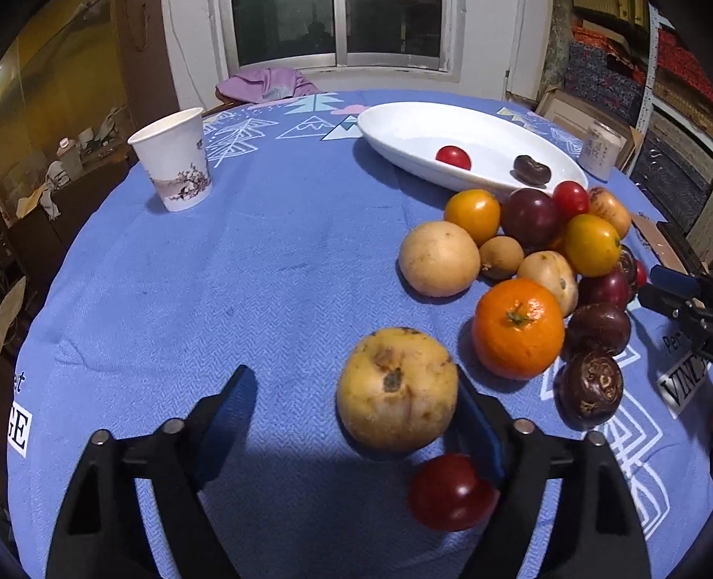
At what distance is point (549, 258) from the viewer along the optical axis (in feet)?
0.423

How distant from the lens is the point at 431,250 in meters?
0.139

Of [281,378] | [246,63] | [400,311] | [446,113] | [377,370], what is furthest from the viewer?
[246,63]

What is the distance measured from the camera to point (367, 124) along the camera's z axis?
256mm

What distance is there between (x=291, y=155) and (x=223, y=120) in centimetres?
27.4

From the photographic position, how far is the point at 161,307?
144 mm

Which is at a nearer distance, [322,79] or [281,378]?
[281,378]

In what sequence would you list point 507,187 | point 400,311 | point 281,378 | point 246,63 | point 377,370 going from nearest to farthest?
point 377,370 → point 281,378 → point 400,311 → point 507,187 → point 246,63

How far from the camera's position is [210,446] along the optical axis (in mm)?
66

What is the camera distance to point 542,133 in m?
0.404

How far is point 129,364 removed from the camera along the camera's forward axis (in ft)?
0.384

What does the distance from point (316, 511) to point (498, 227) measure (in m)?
0.182

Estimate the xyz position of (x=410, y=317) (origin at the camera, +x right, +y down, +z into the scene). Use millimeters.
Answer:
(28, 14, 145)

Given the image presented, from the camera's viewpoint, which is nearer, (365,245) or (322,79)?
(365,245)

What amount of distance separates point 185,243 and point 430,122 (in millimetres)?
327

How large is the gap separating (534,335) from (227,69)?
1572 mm

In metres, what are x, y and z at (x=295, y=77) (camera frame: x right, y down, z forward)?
(-0.220, -0.788, 0.811)

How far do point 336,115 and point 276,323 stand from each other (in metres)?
0.370

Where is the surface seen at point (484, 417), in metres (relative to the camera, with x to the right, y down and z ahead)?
(0.041, 0.040, 0.076)

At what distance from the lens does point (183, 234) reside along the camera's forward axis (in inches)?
7.52

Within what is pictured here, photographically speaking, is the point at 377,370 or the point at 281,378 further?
the point at 281,378

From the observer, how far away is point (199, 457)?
0.059 m
